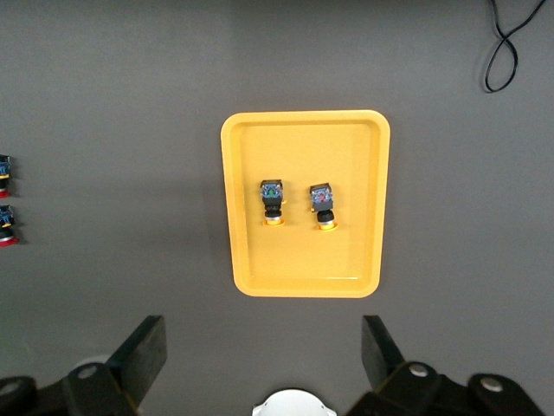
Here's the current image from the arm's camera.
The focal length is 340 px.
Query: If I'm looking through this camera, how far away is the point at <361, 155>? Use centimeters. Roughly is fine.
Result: 56 cm
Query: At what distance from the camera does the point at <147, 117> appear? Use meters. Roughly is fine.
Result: 0.57 m
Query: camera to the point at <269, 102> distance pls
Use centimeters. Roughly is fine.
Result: 54 cm
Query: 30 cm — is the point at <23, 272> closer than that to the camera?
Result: nope
